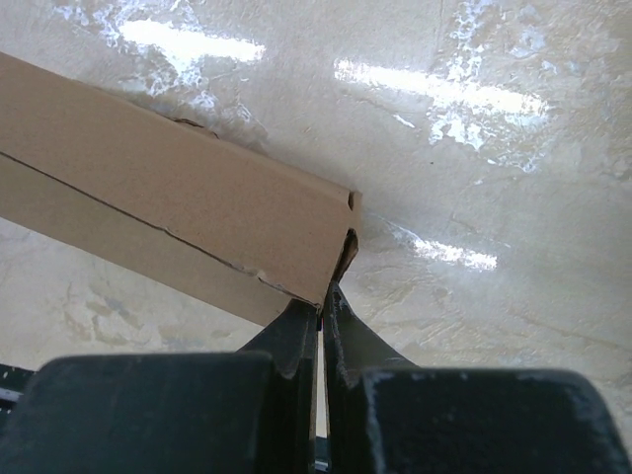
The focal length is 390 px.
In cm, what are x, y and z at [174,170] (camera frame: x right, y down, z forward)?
(-5.4, -2.6, 14.1)

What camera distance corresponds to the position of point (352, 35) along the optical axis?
0.674 ft

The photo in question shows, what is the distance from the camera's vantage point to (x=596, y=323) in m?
0.236

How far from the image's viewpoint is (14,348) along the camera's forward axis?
0.291 meters

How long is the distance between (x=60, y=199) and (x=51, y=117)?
0.108ft

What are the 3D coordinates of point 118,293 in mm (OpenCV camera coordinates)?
(-143, 35, 267)

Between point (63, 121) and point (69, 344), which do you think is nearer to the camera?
point (63, 121)

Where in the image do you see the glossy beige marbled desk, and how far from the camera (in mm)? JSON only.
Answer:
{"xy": [553, 197], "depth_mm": 218}

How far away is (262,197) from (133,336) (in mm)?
193

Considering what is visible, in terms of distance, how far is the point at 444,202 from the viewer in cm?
22.6

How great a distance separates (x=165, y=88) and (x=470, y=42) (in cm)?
17.1

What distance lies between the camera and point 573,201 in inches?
8.56

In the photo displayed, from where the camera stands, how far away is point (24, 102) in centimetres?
14.1

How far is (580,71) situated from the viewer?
198 mm

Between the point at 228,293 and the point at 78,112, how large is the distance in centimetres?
8.9

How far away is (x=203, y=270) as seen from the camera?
157mm

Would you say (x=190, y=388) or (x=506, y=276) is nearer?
(x=190, y=388)

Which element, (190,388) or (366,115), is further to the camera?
(366,115)
